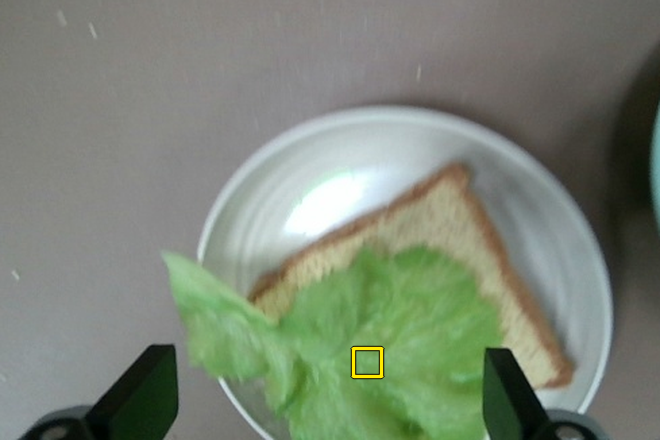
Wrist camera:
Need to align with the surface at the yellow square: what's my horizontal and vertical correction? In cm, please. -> right by 1.0 and down by 4.2
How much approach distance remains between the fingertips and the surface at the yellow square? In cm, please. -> 8.1
